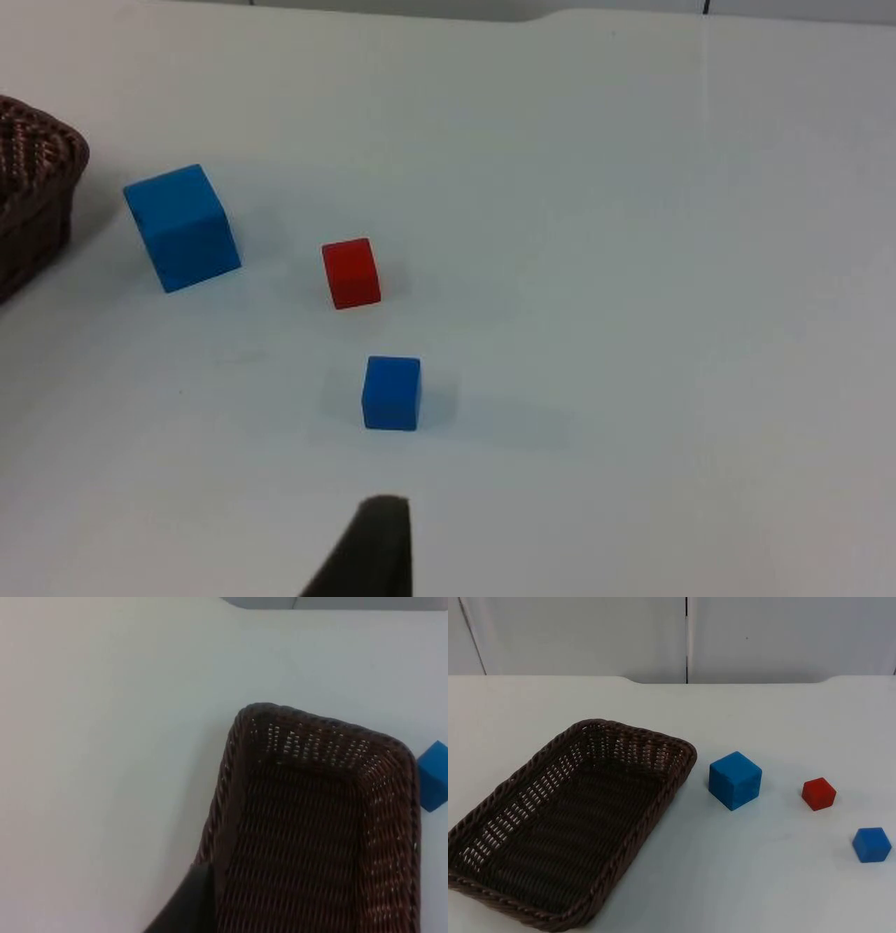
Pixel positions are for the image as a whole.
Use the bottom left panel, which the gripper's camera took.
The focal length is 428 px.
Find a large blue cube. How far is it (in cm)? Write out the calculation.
Pixel: (433, 775)
Edge pixels: (432, 743), (432, 810)
Size in pixels = 810 - 743 = 67 px
Actual size ≈ 7.5 cm
Distance = focal length · actual size / size in pixels = 428 · 7.5 / 67 = 47.9 cm
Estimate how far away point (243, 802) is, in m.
0.453
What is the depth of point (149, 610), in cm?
57.8
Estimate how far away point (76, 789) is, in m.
0.436
